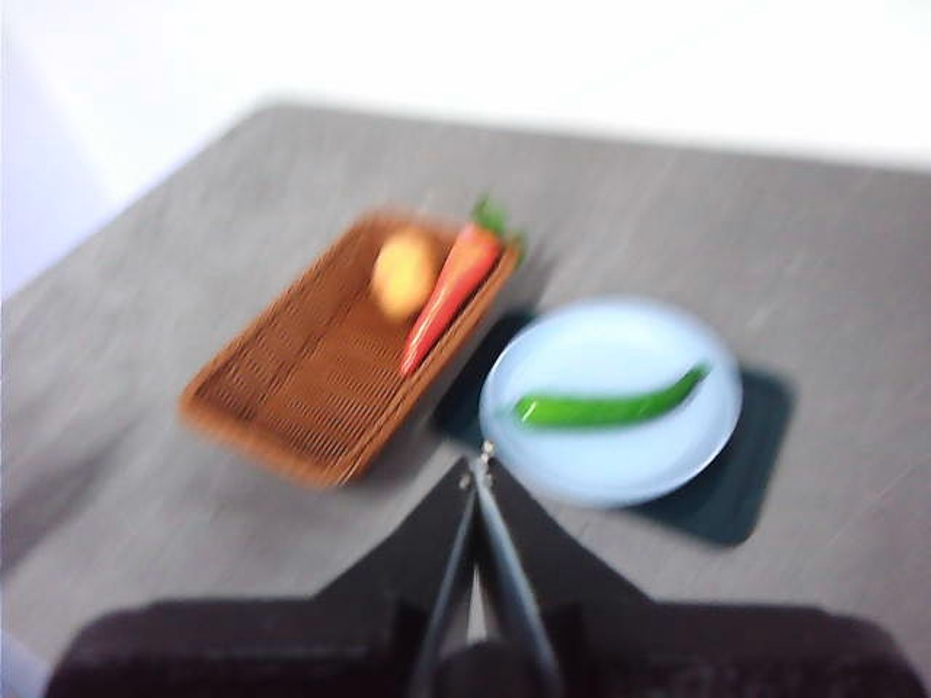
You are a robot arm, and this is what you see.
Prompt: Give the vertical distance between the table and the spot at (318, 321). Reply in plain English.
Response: It's 3.0 cm up.

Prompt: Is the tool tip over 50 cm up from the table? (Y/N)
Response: N

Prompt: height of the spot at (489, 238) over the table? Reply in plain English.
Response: Its height is 7.5 cm.

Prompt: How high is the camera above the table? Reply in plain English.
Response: It's 45.0 cm up.

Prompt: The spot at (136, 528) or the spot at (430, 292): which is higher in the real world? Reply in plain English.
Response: It's the spot at (430, 292).

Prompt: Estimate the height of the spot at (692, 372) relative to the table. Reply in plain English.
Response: Its height is 1.9 cm.

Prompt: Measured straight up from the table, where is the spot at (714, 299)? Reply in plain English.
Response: Its height is 0.0 cm.

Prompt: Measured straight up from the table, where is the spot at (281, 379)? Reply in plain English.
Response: It's 1.6 cm up.

